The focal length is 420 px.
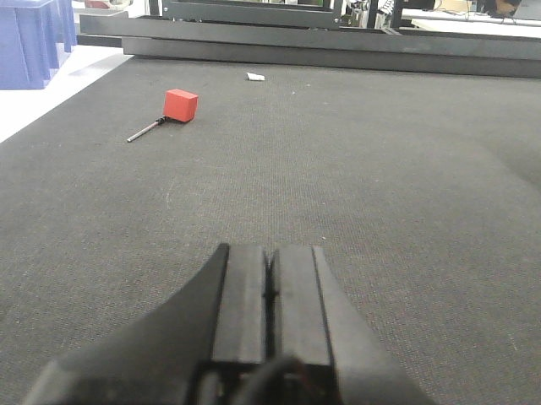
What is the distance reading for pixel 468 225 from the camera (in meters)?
0.389

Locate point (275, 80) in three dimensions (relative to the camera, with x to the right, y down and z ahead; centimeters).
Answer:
(3.0, -21.4, 86.4)

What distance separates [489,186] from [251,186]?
0.873ft

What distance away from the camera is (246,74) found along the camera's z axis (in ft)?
2.950

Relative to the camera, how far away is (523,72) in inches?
40.15

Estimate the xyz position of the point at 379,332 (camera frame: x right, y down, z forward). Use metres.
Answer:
(0.079, 0.099, 0.276)

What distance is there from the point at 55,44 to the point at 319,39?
0.579 metres

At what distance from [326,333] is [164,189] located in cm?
35.8

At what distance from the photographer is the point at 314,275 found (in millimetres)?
100

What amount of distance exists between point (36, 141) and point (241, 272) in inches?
19.93

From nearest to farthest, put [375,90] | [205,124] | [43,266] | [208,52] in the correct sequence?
[43,266] → [205,124] → [375,90] → [208,52]

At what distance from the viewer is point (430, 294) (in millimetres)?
299

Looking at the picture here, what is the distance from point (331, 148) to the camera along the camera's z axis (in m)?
0.542

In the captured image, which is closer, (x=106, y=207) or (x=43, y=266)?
(x=43, y=266)

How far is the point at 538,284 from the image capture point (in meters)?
0.317

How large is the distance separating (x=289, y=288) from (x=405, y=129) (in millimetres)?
581

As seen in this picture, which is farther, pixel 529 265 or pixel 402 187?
pixel 402 187

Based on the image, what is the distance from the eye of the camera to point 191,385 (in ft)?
0.197

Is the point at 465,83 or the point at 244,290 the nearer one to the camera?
the point at 244,290

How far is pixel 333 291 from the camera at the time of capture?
0.313 ft

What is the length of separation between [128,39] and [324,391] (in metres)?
1.060

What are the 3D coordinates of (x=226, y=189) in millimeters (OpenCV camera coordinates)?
(-35, 6, 426)

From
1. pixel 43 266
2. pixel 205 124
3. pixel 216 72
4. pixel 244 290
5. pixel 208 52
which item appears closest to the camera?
pixel 244 290
